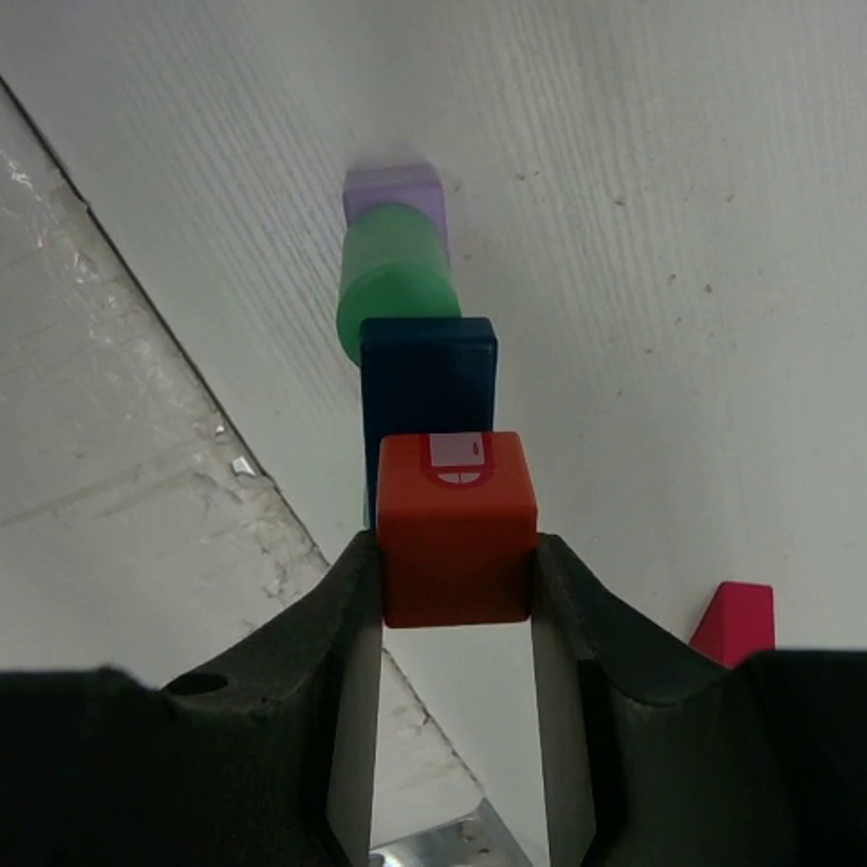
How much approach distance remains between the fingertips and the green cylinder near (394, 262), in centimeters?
About 5.3 cm along the axis.
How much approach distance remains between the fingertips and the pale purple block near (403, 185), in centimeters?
About 11.2 cm along the axis.
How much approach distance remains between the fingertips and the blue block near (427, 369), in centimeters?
About 3.1 cm along the axis.
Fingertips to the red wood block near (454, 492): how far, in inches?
0.6 in, roughly.
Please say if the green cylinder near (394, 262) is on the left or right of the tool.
Left.
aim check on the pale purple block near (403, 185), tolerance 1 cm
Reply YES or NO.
NO
